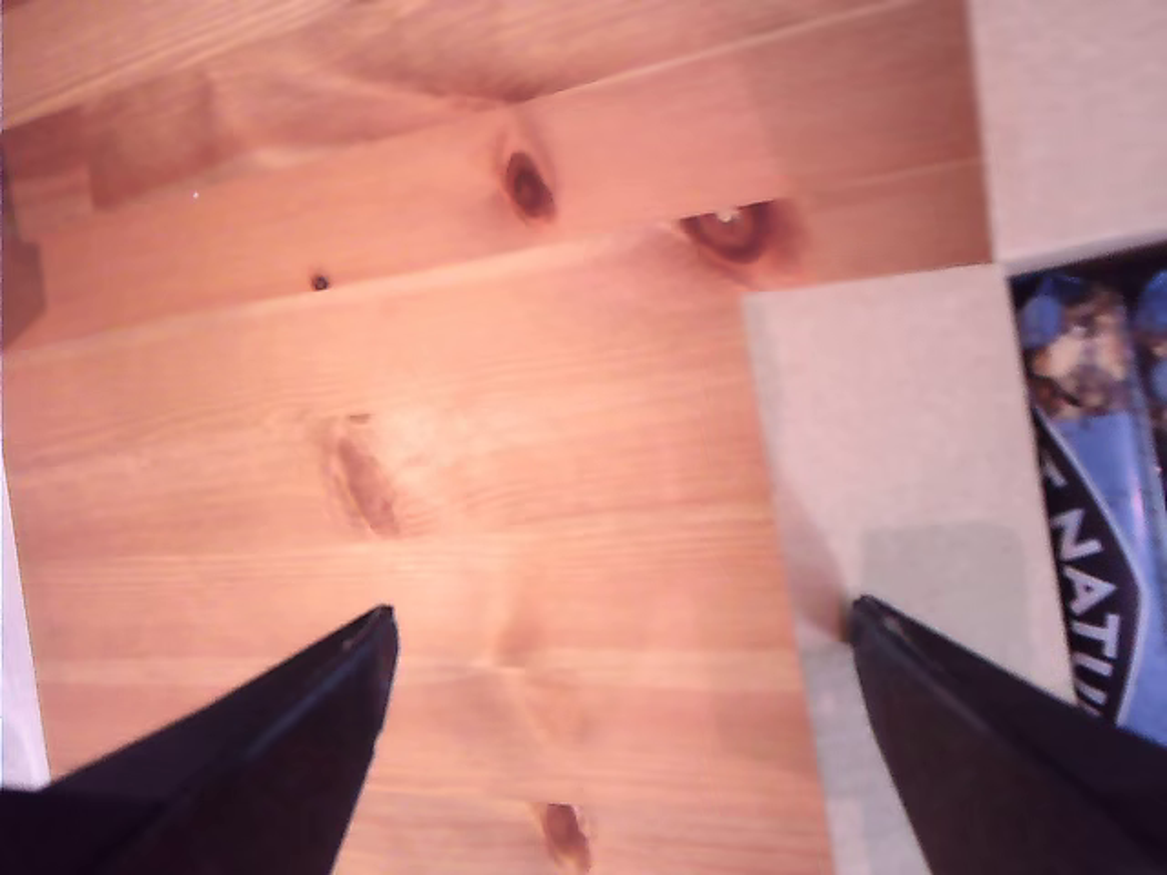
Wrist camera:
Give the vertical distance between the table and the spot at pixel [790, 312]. It's 10.8 centimetres up.
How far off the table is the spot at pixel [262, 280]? It's 0.0 centimetres up.
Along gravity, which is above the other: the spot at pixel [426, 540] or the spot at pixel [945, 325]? The spot at pixel [945, 325] is higher.
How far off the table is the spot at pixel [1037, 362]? It's 6.5 centimetres up.
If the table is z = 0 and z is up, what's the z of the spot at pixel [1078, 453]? It's 6.7 centimetres up.
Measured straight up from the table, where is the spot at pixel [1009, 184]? Its height is 9.2 centimetres.
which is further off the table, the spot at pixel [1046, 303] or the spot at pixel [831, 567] The spot at pixel [831, 567] is higher.
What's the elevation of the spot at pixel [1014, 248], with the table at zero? It's 8.6 centimetres up.
